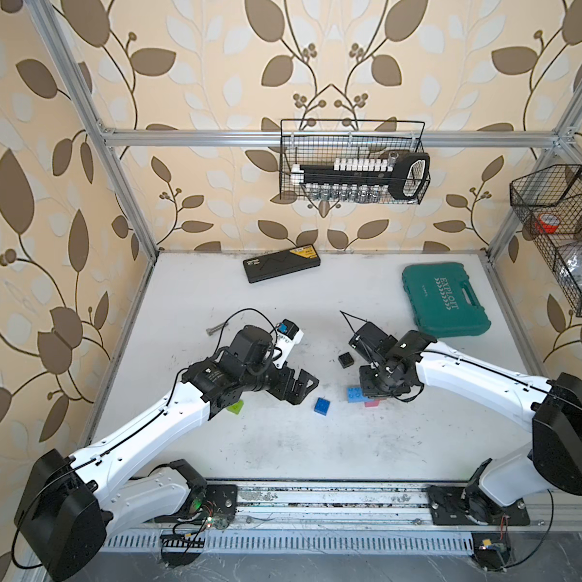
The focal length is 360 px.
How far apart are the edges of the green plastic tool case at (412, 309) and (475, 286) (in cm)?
22.2
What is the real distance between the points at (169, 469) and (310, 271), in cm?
70.5
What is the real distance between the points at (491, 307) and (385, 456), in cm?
56.5
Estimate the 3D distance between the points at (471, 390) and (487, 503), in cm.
28.8
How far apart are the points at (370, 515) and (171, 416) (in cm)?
50.3
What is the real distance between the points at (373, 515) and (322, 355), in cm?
38.7
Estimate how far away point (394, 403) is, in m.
0.90
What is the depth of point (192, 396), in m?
0.54
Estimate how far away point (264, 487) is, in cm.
78.5
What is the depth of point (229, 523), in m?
0.73
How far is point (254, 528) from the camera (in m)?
0.73
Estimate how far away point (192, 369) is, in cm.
57.6
